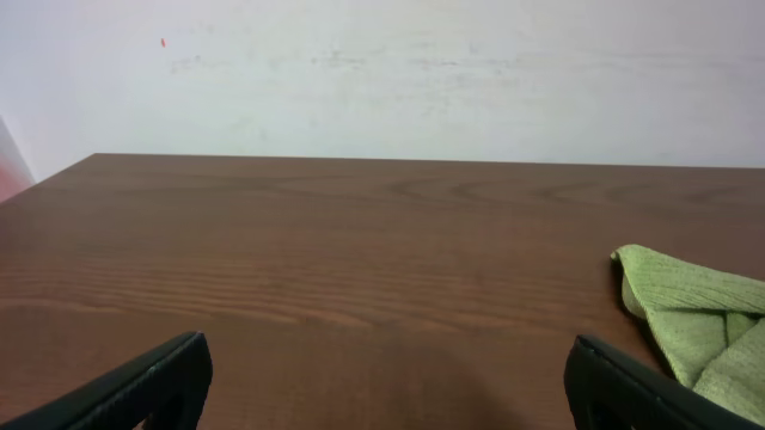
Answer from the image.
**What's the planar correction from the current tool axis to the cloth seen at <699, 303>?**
right by 275 mm and down by 145 mm

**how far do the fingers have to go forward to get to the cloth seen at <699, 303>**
198 mm

